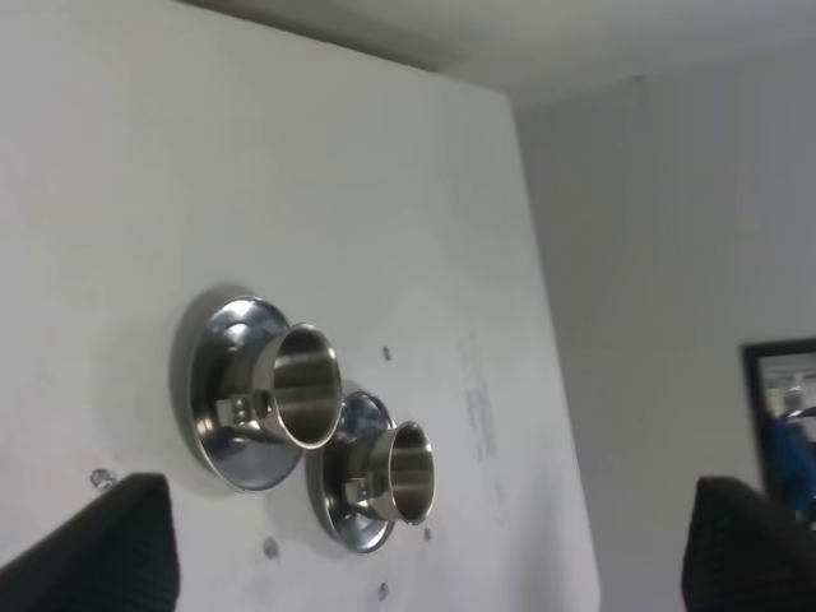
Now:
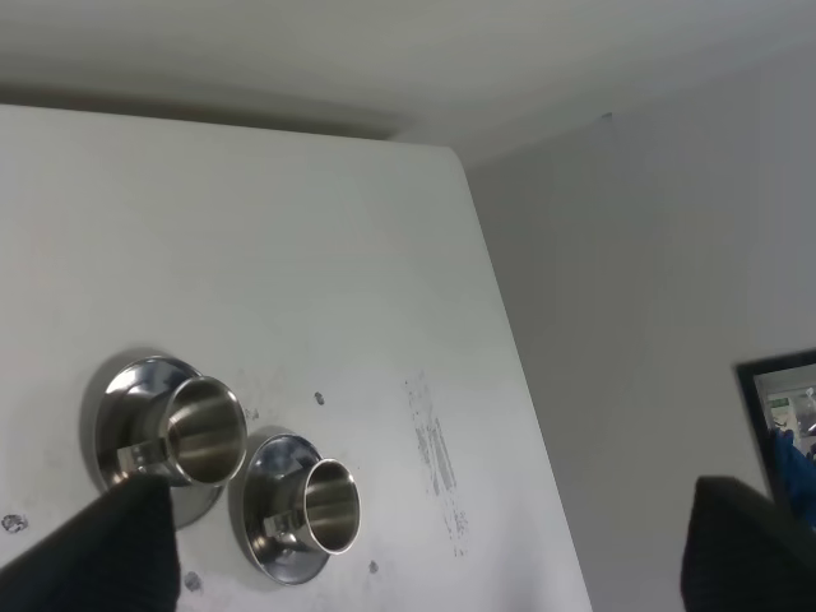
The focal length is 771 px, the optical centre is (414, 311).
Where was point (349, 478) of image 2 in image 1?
[427, 446]
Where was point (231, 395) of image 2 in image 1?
[330, 350]
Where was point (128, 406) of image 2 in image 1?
[218, 351]
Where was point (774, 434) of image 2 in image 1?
[770, 417]
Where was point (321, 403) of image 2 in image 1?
[388, 358]
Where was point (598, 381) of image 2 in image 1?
[601, 351]
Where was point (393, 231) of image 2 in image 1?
[455, 178]
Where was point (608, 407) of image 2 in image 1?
[609, 377]
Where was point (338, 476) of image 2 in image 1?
[418, 442]
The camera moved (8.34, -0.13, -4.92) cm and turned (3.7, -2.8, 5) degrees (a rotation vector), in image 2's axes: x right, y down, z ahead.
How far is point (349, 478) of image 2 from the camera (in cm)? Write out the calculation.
Same point in image 1: (427, 446)
Lens distortion: small
Without the rotation = (427, 446) rotated by (-3.7, 2.8, -5) degrees = (479, 495)
Shift in x = 479 − 349 = 130 px
Pixels from centre = 479 − 414 = 65 px
Depth = (focal length × move right − pixels from centre × move ahead) ÷ shift = (771 × 8.34 − 65 × (-4.92)) ÷ 130 = (6430.14 − (-319.8)) ÷ 130 = 6749.94 ÷ 130 = 51.9 cm
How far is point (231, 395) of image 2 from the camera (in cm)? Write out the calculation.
Same point in image 1: (330, 350)
Lens distortion: small
Without the rotation = (330, 350) rotated by (-3.7, 2.8, -5) degrees = (373, 405)
Shift in x = 373 − 231 = 142 px
Pixels from centre = 373 − 414 = -41 px
Depth = (focal length × move right − pixels from centre × move ahead) ÷ shift = (771 × 8.34 − (-41) × (-4.92)) ÷ 142 = (6430.14 − 201.72) ÷ 142 = 6228.42 ÷ 142 = 43.9 cm
